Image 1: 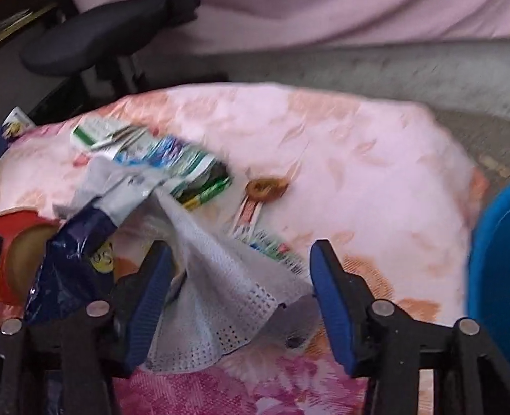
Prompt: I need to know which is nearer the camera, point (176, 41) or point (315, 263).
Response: Point (315, 263).

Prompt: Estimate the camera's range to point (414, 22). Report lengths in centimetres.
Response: 69.3 centimeters.

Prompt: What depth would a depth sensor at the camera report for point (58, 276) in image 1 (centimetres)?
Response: 11.2 centimeters.

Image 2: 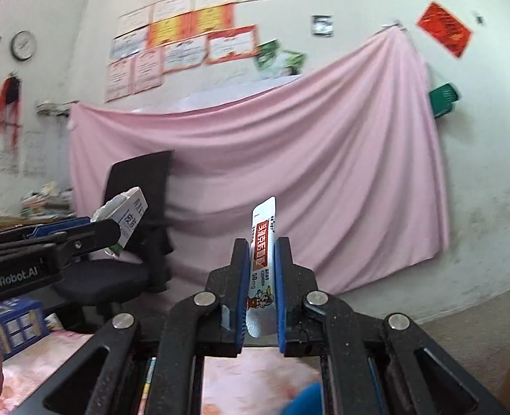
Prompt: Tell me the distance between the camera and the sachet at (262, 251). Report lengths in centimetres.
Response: 11.7 centimeters.

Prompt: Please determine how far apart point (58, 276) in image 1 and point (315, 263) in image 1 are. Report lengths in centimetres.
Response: 10.8 centimeters.

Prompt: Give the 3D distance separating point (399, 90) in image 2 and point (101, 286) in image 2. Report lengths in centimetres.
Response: 138.0 centimeters.

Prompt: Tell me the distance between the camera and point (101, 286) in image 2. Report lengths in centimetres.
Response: 67.9 centimeters.

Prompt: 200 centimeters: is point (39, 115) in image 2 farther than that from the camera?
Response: No.

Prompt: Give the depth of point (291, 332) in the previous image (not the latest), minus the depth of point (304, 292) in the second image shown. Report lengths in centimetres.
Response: 4.3 centimeters.

